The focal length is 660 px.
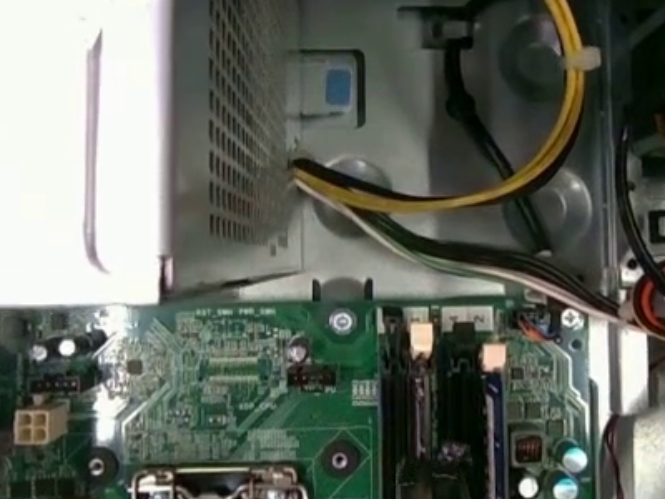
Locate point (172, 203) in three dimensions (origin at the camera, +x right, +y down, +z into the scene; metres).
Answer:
(-0.017, -0.005, 0.070)

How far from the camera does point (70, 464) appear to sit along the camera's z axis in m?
0.213

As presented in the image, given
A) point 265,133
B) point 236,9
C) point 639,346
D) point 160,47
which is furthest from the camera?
point 639,346

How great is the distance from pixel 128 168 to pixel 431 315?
15.1 centimetres

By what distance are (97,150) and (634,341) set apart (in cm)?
19.1

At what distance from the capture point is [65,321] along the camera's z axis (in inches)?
8.40

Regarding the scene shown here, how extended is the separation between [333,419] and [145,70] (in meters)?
0.159

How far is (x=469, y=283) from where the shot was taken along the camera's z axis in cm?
21.5

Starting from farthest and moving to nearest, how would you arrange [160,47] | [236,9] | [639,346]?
[639,346], [236,9], [160,47]

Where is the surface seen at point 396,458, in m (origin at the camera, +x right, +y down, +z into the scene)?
(0.020, 0.065, 0.205)

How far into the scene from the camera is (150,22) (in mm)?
69

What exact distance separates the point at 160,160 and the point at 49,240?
0.014m

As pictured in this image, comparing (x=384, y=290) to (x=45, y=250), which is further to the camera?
(x=384, y=290)

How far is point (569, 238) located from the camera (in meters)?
0.216

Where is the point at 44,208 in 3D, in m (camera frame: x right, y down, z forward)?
(-0.029, -0.004, 0.070)

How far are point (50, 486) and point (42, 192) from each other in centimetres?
17.2

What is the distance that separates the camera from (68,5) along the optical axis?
7.0 centimetres

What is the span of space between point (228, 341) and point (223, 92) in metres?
0.125

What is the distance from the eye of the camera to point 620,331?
0.210 meters

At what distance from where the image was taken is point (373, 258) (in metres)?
0.219

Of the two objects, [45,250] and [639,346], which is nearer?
[45,250]

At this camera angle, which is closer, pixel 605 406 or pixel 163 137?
pixel 163 137

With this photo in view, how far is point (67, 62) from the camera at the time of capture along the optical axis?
70mm
